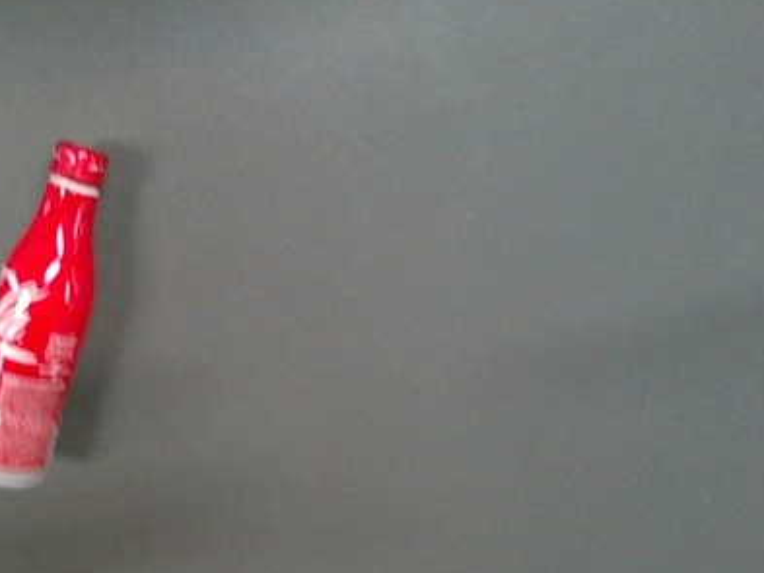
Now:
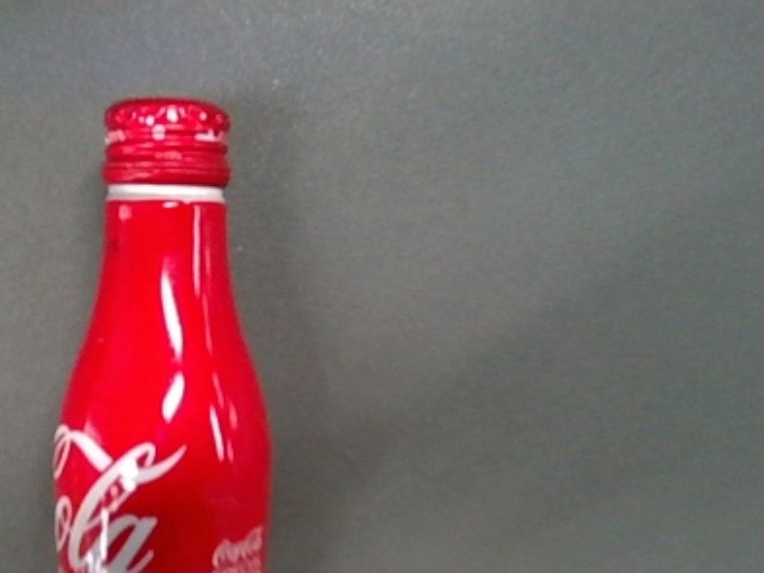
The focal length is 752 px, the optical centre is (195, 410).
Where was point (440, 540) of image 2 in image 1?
[173, 382]
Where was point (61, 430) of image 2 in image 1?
[3, 269]
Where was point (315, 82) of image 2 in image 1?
[166, 149]
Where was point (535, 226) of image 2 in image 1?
[252, 246]
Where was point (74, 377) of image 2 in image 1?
[15, 250]
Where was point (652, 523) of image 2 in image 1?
[276, 405]
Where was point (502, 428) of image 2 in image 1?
[215, 337]
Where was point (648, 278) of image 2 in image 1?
[299, 287]
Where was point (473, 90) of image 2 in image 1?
[237, 175]
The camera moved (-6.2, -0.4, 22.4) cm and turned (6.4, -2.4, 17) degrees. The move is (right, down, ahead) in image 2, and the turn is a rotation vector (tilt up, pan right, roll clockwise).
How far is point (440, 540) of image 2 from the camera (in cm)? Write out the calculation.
Same point in image 1: (173, 382)
Lens distortion: small
Corrected for the turn = (173, 382) rotated by (-6.4, 2.4, -17) degrees = (209, 468)
Disparity in x = 209 − 440 = -231 px
Pixels from centre = 209 − 195 = 14 px
Depth = (focal length × move right − pixels from centre × move ahead) / disparity = (752 × (-6.2) − 14 × 22.4) / (-231) = (-4662.4 − 313.6) / (-231) = -4976 / (-231) = 21.5 cm
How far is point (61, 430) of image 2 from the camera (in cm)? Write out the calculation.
Same point in image 1: (3, 269)
Lens distortion: small
Corrected for the turn = (3, 269) rotated by (-6.4, 2.4, -17) degrees = (18, 410)
Disparity in x = 18 − 61 = -43 px
Pixels from centre = 18 − 195 = -177 px
Depth = (focal length × move right − pixels from centre × move ahead) / disparity = (752 × (-6.2) − (-177) × 22.4) / (-43) = (-4662.4 − (-3964.8)) / (-43) = -697.6 / (-43) = 16.2 cm
